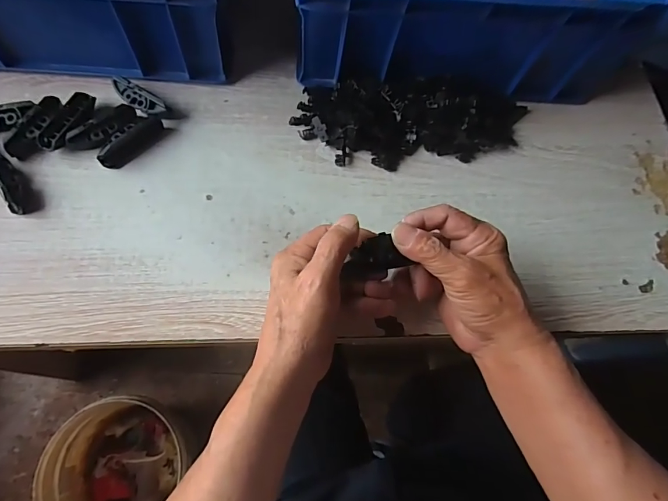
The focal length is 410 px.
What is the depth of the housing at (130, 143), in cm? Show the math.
Edge pixels: (101, 165), (161, 119)
Actual span ≈ 7.6 cm
Span in pixels = √((161 − 101)² + (165 − 119)²) = 76 px
Depth = focal length × actual span ÷ span in pixels = 410 × 7.6 ÷ 76 = 41.0 cm
